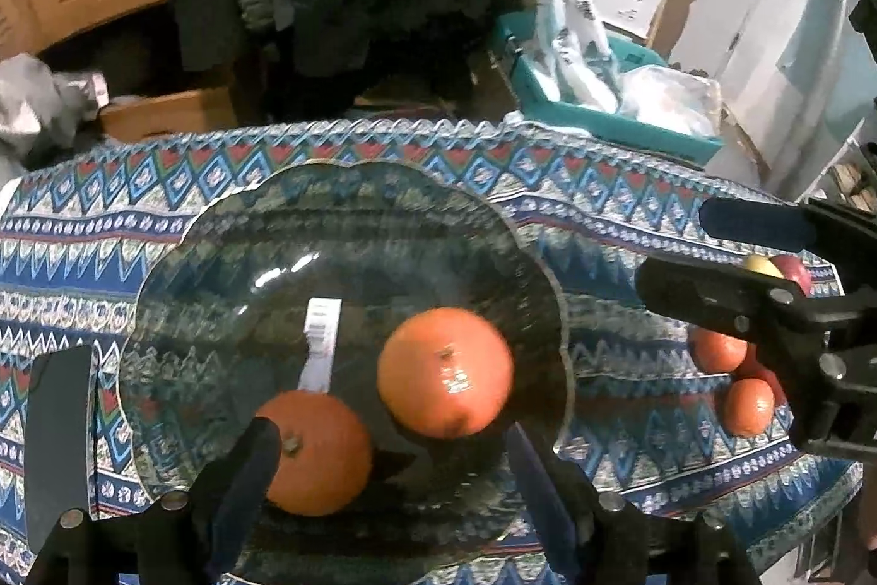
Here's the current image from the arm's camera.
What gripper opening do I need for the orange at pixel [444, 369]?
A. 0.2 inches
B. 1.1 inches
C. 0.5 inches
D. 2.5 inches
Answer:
D
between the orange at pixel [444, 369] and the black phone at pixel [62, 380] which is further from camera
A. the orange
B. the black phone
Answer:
B
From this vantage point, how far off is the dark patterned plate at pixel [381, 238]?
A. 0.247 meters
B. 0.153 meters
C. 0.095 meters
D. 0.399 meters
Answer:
A
